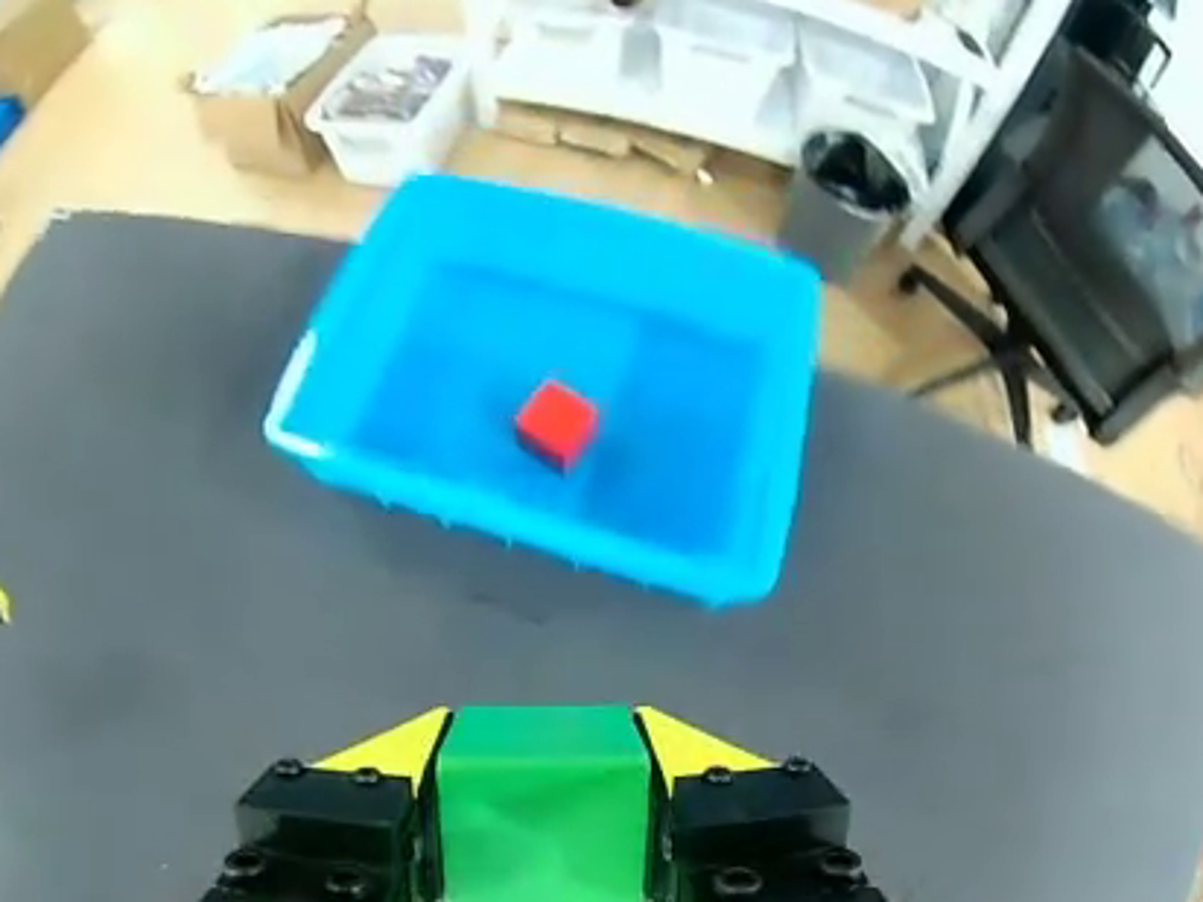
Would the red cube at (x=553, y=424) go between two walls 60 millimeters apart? Yes.
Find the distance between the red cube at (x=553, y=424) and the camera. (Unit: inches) 11.3 inches.
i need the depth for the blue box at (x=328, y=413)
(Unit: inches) 11.4 inches.
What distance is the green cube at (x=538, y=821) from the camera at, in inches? 3.5 inches.
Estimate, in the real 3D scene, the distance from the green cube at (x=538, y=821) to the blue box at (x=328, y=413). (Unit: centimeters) 24.9 centimeters.
